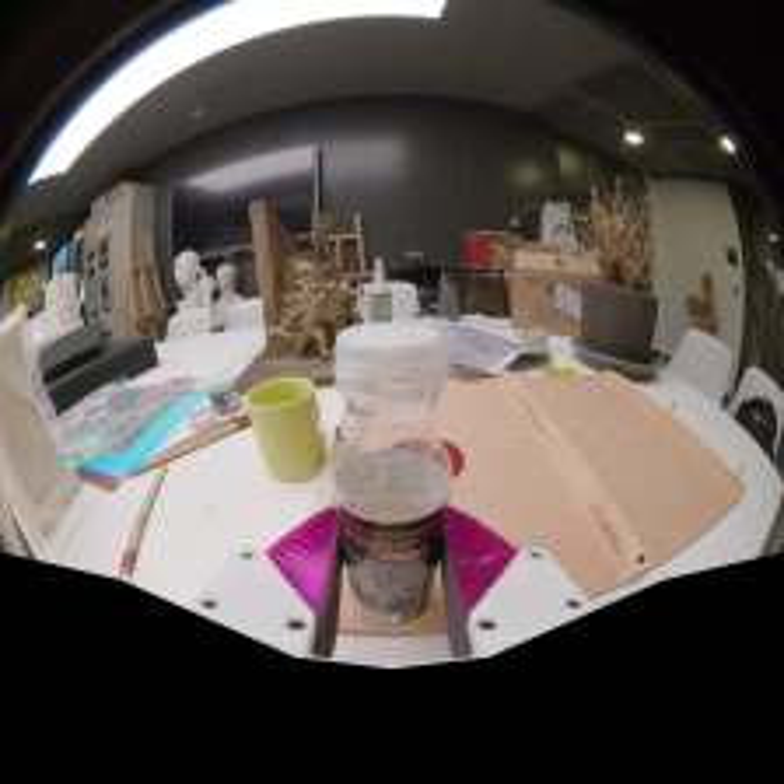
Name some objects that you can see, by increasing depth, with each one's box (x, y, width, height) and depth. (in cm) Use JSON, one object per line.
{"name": "yellow-green mug", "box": [245, 378, 81, 105], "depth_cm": 28.3}
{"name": "paintbrush", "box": [133, 416, 115, 60], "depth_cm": 40.0}
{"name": "small glass jar", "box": [206, 374, 36, 42], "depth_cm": 45.3}
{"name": "gray plant pot", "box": [581, 284, 77, 80], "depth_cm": 54.3}
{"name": "brown sculpture", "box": [266, 210, 94, 150], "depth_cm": 56.8}
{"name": "cardboard box", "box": [511, 245, 91, 91], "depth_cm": 84.5}
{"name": "white chair", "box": [224, 298, 38, 34], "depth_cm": 144.7}
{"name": "white chair", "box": [164, 308, 46, 35], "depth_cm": 154.2}
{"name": "white chair", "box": [357, 280, 63, 42], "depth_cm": 175.2}
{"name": "cardboard box", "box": [462, 231, 42, 39], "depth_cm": 192.9}
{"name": "black television", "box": [172, 147, 146, 112], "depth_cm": 196.0}
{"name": "white plaster bust", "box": [175, 248, 39, 64], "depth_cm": 205.0}
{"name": "white plaster bust", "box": [214, 262, 28, 67], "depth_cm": 207.0}

